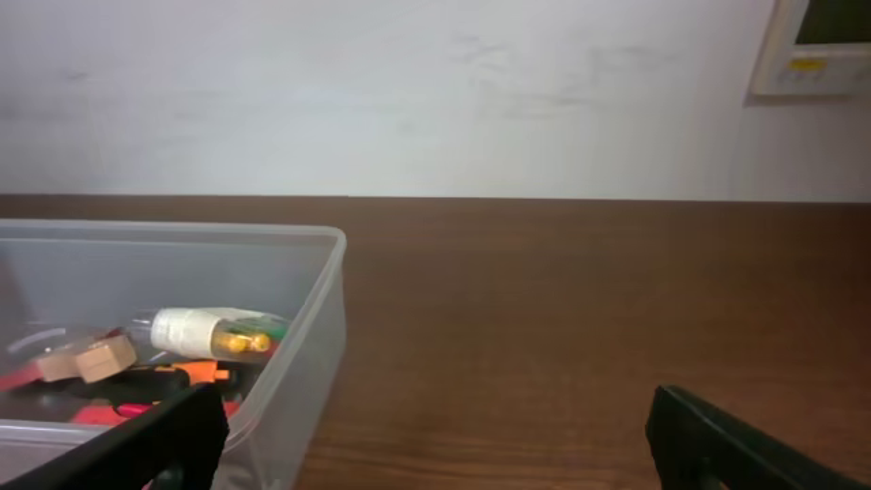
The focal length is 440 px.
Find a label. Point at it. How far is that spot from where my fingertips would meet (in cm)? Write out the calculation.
Where the fingertips would meet: at (430, 405), depth ≈ 9.5 cm
Label: at (183, 325), depth ≈ 29.8 cm
Ahead = object depth - fingertip depth = 29.8 - 9.5 = 20.3 cm
Right of the fingertips ≈ -16.9 cm
Down from the fingertips ≈ 2.1 cm
Distance = sqrt(ahead^2 + right^2 + down^2) = sqrt(20.3^2 + (-16.9)^2 + 2.1^2) = 26.5 cm
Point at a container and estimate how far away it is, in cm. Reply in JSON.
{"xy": [89, 271], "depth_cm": 36.3}
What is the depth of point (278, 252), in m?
0.333
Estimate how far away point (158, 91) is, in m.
0.588
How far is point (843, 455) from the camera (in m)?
0.270
